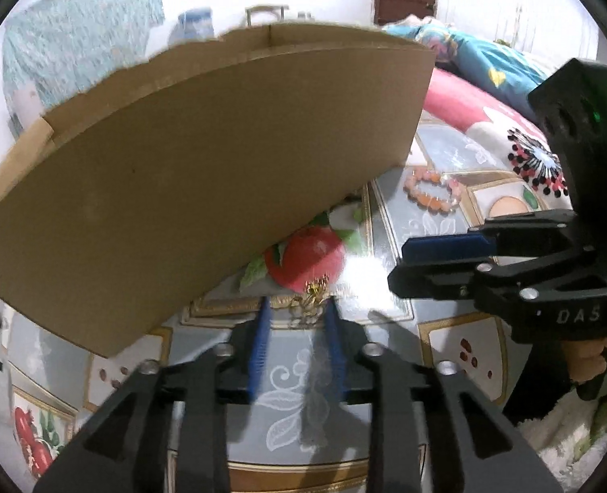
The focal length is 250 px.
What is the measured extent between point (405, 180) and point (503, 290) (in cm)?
14.8

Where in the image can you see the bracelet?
[432, 204]

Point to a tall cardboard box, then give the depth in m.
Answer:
(200, 180), 0.085 m

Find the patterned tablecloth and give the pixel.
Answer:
(297, 390)

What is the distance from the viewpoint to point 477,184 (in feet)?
0.632

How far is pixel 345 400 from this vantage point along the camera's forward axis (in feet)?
0.216

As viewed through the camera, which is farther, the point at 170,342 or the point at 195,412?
the point at 170,342

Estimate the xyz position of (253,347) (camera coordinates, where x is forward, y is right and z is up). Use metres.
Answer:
(0.082, -0.018, -0.036)

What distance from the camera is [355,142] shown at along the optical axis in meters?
0.139

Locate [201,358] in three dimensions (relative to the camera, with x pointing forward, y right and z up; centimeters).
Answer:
(7.0, -3.3, -3.6)

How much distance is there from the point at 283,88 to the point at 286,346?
11.9cm

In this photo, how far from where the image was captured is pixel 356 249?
157 millimetres

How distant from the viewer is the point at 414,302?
13.5 cm

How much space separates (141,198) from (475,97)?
48.5 centimetres

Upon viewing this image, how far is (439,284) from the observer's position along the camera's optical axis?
3.78 inches

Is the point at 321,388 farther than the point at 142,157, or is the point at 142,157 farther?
the point at 321,388

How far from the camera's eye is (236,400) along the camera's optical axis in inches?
2.50

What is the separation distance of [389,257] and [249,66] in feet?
0.433

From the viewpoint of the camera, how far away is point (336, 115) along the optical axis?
110mm

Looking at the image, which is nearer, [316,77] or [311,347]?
[316,77]
